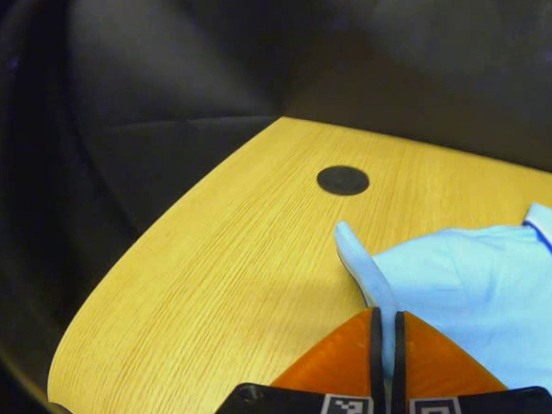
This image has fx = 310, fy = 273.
Operator: How far is the spot at pixel column 515, row 266 away from the round black grommet seen at column 343, row 180 (m)? Reply in plain English.
Robot: They're about 0.19 meters apart.
Operator: How far does the black cloth wall seen at column 404, row 47 sit from the spot at pixel column 410, row 191 (m)? Reply in plain English.
Robot: It's about 0.19 meters.
Operator: Say whether the spot at pixel column 515, row 266 sits closer to the lens than the black cloth wall seen at column 404, row 47 does. Reply YES or NO.
Robot: YES.
